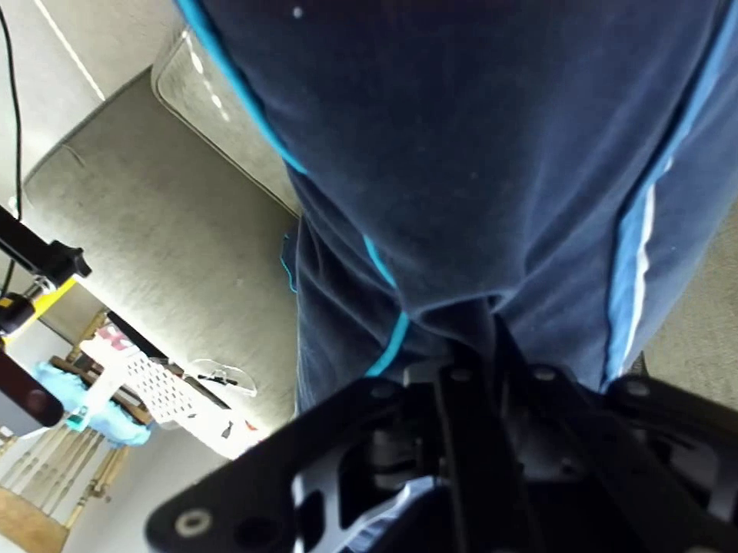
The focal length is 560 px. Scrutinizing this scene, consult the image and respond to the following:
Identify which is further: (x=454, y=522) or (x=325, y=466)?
(x=325, y=466)

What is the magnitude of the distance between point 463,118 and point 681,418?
74mm

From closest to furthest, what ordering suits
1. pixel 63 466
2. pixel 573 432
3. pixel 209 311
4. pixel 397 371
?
pixel 573 432
pixel 397 371
pixel 209 311
pixel 63 466

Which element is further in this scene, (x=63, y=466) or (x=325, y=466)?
(x=63, y=466)

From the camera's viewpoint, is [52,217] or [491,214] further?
[52,217]

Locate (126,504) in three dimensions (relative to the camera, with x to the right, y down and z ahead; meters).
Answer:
(-1.208, 1.137, 2.812)

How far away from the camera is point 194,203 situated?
3.340ft

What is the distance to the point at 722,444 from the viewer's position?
103 mm

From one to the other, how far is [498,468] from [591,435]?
2.0 centimetres

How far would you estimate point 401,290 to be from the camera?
5.63 inches

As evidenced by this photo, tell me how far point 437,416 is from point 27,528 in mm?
3176

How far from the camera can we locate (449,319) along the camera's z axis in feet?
0.47

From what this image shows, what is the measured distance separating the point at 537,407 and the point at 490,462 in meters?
0.03

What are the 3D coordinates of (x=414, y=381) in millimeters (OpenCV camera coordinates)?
(11, 25, 133)

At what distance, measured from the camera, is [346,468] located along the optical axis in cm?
10.7

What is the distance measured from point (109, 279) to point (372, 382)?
977mm

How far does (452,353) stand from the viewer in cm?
14.5

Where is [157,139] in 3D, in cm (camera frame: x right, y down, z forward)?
(-37.3, -24.3, 100.3)

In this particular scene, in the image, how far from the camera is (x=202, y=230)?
3.335ft

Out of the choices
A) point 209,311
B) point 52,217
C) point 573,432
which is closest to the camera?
point 573,432

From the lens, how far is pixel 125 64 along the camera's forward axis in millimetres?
1606

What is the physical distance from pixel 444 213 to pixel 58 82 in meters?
1.97

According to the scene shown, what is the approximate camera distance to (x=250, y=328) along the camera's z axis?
1.05 m
